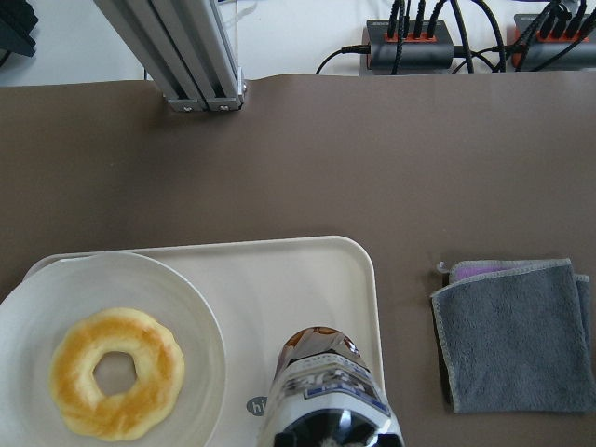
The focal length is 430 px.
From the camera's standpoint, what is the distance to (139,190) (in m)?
0.391

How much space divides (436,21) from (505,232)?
25.1cm

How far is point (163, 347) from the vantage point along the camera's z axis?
1.131 ft

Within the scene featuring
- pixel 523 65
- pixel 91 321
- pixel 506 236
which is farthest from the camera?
pixel 523 65

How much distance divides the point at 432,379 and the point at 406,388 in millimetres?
24

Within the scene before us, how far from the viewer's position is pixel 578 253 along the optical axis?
38.4cm

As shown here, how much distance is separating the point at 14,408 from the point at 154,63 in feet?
0.981

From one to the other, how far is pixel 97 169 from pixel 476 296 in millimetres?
356

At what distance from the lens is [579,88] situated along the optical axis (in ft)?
1.315

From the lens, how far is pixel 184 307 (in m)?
0.370

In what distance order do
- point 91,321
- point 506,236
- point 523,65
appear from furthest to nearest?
1. point 523,65
2. point 506,236
3. point 91,321

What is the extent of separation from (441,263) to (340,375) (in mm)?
181

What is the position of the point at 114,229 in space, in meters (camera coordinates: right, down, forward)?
(-0.166, 0.007, 0.387)

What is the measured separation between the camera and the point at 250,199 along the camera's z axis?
0.390m

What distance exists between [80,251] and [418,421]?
33.1 centimetres

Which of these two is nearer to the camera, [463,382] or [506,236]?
[463,382]

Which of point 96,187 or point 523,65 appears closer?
point 96,187

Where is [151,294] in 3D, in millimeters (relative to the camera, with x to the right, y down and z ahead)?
(-127, 63, 371)

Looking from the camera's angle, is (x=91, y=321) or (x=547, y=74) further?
(x=547, y=74)

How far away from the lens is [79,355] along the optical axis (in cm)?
33.9

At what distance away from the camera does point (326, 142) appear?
396mm

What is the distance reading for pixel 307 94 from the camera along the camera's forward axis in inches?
15.79

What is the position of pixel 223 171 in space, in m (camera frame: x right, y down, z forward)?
(-0.069, -0.046, 0.393)
